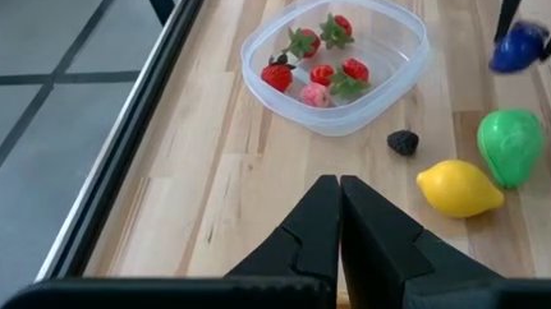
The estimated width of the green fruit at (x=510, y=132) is 49 millimetres.
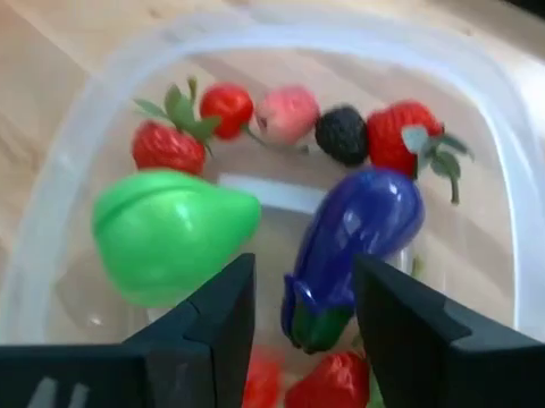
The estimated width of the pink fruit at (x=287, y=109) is 28 millimetres.
